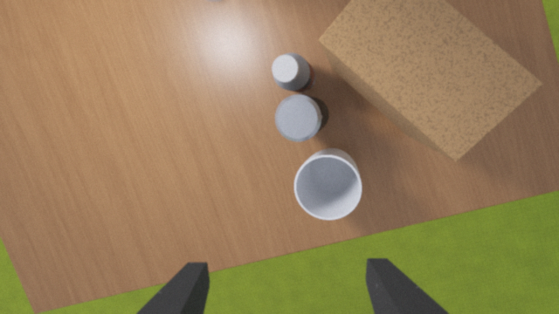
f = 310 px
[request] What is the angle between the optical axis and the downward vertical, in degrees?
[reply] 16
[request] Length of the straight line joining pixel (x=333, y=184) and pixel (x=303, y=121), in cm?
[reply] 16.4
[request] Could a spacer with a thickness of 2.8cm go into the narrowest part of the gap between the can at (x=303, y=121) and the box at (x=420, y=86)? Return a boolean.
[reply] True
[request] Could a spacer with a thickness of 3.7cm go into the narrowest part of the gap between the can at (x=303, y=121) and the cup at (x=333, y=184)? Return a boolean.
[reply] False
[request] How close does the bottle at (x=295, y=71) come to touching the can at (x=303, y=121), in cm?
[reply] 0.9
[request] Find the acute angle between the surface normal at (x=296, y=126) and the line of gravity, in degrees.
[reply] 0
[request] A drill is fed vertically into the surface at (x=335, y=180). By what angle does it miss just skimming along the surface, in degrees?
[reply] 90
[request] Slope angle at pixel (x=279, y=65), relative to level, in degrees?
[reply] 0
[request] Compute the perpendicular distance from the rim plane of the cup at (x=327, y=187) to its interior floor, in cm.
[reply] 9.9
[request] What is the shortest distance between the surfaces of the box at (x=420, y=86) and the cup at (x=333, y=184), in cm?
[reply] 7.1
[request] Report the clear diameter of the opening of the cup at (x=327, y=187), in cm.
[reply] 7.7
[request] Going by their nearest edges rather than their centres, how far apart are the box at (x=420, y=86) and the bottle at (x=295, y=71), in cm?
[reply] 2.6
